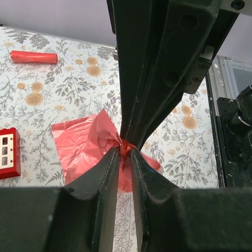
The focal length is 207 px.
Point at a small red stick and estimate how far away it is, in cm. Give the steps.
Pixel: (33, 57)
Opposite edges: (10, 56), (57, 58)
Size in pixels = √((57 - 10)² + (58 - 56)²) = 47 px
Real size ≈ 12.2 cm
Depth = focal length · real size / size in pixels = 207 · 12.2 / 47 = 53.7 cm
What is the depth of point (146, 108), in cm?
13.5
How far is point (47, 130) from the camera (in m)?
0.474
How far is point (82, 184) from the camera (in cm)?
8.1
